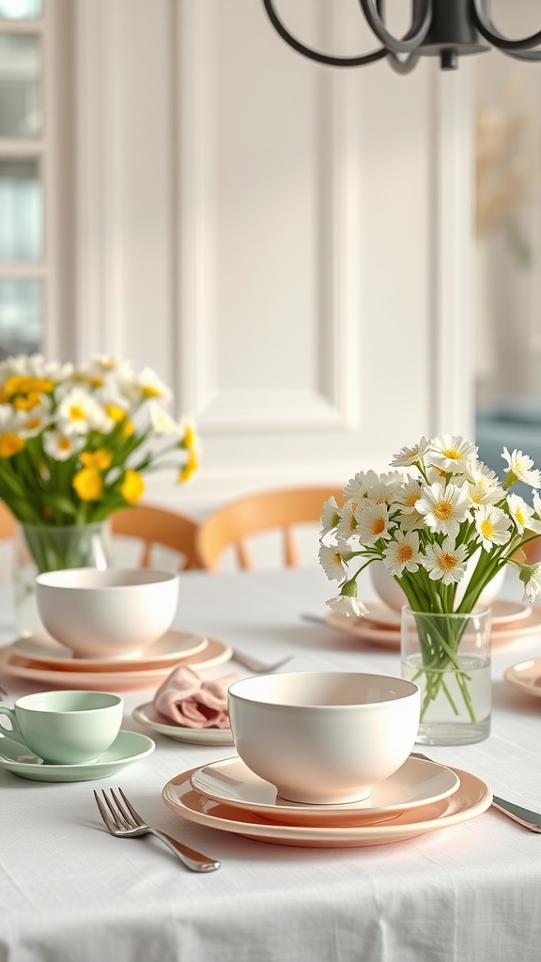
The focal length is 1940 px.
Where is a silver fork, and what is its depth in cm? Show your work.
Location: (138, 827)
Edge pixels: (94, 798), (214, 871)
Size in the image = √((214 − 94)² + (871 − 798)²) = 140 px
Physical size ≈ 11.7 cm
Depth = focal length × physical size / size in the image = 1940 × 11.7 / 140 = 162.1 cm
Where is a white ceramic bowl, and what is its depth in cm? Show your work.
Location: (323, 731)
Edge pixels: (233, 731), (416, 731)
Size in the image = 416 − 233 = 183 px
Physical size ≈ 15.0 cm
Depth = focal length × physical size / size in the image = 1940 × 15.0 / 183 = 159.0 cm
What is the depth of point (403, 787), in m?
1.670
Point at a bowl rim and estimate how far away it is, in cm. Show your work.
Location: (327, 708)
Edge pixels: (229, 692), (418, 690)
Size in the image = √((418 − 229)² + (692 − 690)²) = 189 px
Physical size ≈ 15.8 cm
Depth = focal length × physical size / size in the image = 1940 × 15.8 / 189 = 162.2 cm
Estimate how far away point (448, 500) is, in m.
1.820
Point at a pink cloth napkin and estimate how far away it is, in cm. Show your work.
Location: (194, 699)
Edge pixels: (155, 693), (226, 704)
Size in the image = √((226 − 155)² + (704 − 693)²) = 72 px
Physical size ≈ 7.1 cm
Depth = focal length × physical size / size in the image = 1940 × 7.1 / 72 = 191.3 cm
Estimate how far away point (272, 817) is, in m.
1.601
